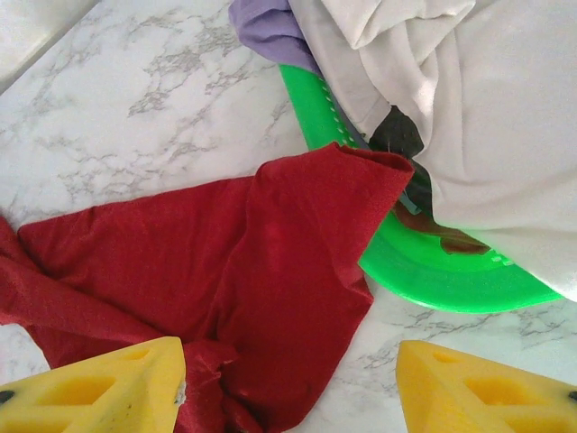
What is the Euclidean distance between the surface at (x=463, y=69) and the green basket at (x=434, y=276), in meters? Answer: 0.106 m.
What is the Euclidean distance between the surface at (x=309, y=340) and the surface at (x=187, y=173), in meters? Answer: 0.209 m.
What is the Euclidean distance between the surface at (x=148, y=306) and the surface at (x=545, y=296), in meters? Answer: 0.352 m.
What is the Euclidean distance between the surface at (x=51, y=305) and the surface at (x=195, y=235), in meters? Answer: 0.219 m.
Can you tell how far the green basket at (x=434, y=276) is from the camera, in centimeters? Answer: 17.8 cm.
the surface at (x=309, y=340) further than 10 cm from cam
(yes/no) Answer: Yes.
